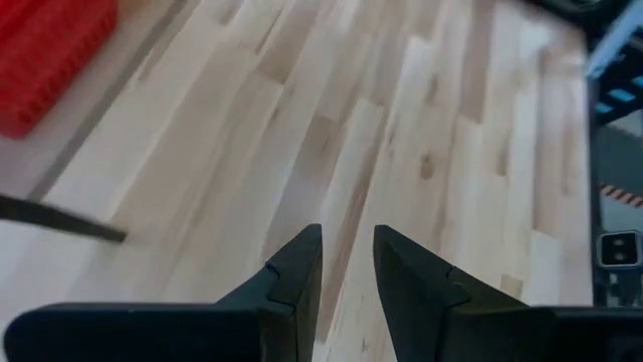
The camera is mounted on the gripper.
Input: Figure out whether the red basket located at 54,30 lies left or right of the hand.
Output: Easy: left.
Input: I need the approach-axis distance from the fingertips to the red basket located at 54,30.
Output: Estimated 58 mm.
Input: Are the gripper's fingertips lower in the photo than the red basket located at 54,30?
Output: Yes.
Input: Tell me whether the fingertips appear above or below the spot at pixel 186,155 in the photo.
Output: The fingertips appear below the spot at pixel 186,155 in the photo.
